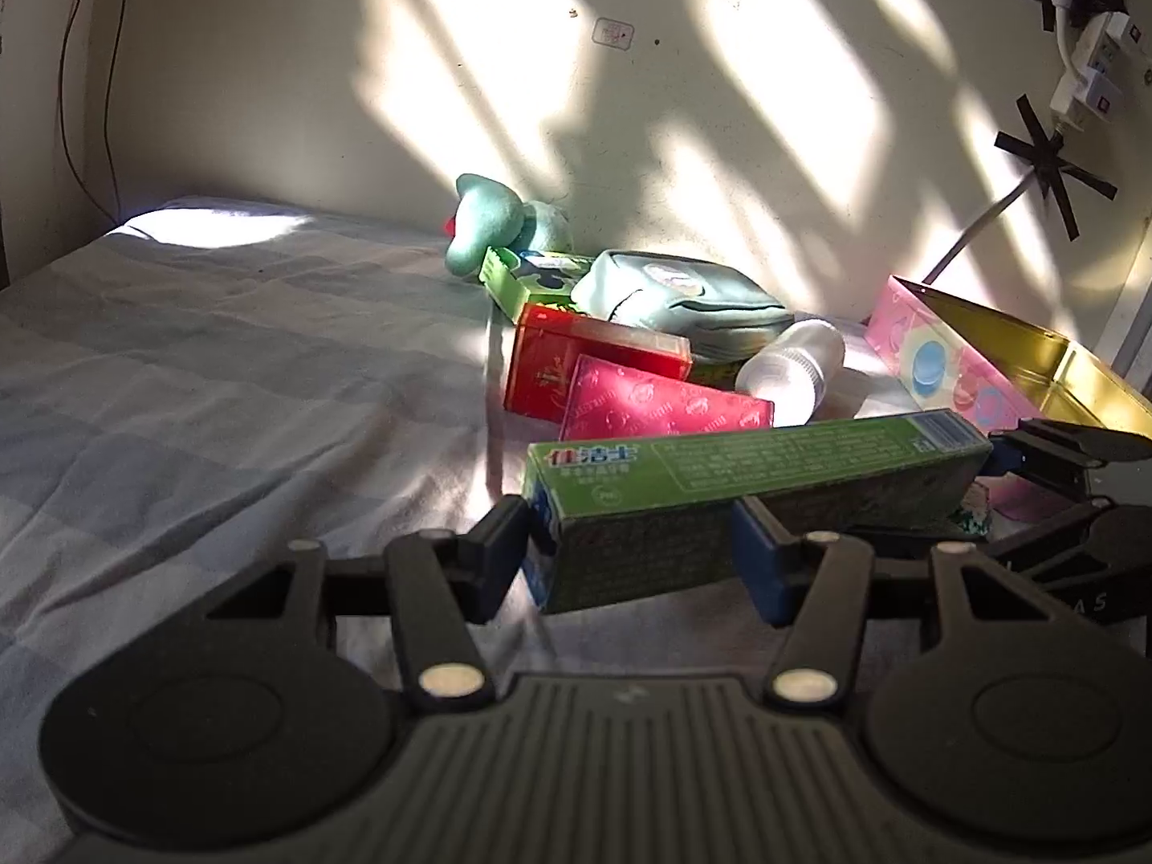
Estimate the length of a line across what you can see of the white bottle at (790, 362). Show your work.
True size ≈ 4.3 cm
Edge pixels: (771, 344), (823, 394)
Size in pixels = √((823 - 771)² + (394 - 344)²) = 72 px
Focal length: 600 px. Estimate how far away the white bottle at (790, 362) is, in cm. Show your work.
Depth = focal length · true size / size in pixels = 600 · 4.3 / 72 = 35.8 cm
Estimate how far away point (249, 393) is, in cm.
26.3
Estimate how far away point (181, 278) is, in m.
0.339
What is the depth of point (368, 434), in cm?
26.3
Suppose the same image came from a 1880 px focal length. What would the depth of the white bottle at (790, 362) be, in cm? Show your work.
Depth = focal length · true size / size in pixels = 1880 · 4.3 / 72 = 112.3 cm
